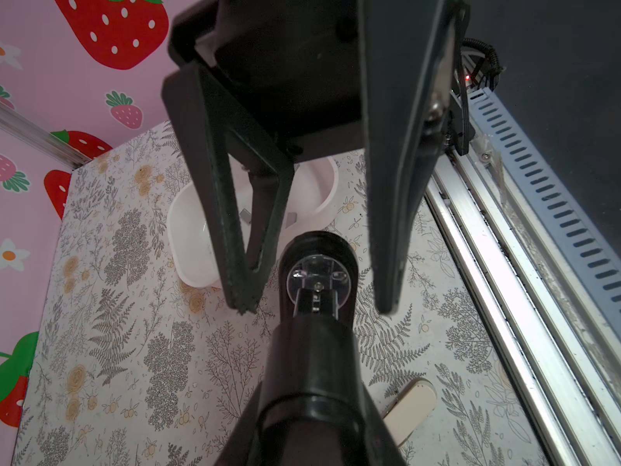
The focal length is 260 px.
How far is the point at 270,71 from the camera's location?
94 millimetres

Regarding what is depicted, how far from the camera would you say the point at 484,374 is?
255 mm

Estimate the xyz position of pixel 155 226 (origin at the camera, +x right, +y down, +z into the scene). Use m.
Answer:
(-0.287, -0.010, 0.485)

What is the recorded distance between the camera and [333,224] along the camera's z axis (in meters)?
0.369

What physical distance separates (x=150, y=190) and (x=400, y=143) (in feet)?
1.901

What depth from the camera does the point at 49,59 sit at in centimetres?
52.1

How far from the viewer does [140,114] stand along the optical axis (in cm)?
64.9

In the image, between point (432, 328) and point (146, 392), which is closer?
point (432, 328)

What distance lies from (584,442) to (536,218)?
0.654ft

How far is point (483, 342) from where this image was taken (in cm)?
26.5

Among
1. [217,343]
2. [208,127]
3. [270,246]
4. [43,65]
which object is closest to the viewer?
[208,127]

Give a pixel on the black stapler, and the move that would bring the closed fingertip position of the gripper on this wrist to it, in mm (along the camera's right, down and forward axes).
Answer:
(315, 249), offset (2, -48, 22)

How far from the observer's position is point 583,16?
363 mm

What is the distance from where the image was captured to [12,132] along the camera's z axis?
587 mm

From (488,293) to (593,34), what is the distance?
357 millimetres

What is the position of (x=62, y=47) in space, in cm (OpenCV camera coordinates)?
(-46.7, -32.8, 50.9)

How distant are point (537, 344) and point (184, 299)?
44.7 cm
